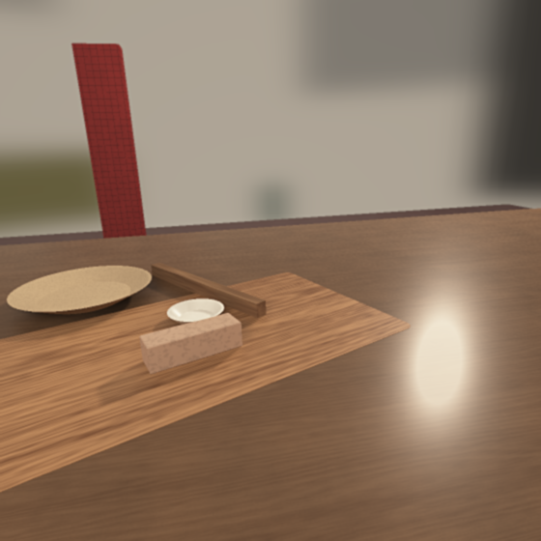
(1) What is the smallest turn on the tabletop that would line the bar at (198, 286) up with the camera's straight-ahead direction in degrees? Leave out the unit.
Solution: 45
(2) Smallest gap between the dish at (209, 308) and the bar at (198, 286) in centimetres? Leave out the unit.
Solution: 1.5
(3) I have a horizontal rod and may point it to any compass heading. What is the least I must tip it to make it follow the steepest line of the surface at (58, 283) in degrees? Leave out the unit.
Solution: 27
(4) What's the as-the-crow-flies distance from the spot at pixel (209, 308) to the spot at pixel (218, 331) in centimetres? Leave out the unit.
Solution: 9.5
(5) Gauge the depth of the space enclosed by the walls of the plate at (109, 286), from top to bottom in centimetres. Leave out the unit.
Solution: 1.4
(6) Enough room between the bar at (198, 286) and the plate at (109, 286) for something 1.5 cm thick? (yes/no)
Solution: yes
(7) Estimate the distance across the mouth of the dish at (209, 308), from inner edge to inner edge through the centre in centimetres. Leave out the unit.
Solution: 5.5
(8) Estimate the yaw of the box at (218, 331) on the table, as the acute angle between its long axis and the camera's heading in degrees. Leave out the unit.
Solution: 59
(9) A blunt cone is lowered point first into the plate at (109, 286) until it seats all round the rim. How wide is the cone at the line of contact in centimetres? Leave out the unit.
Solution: 15.6
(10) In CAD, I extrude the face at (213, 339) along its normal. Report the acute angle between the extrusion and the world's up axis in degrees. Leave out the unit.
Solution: 90
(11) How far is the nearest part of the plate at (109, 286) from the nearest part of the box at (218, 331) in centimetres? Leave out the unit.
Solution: 11.1
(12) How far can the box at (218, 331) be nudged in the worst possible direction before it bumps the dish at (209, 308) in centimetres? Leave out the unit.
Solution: 2.5
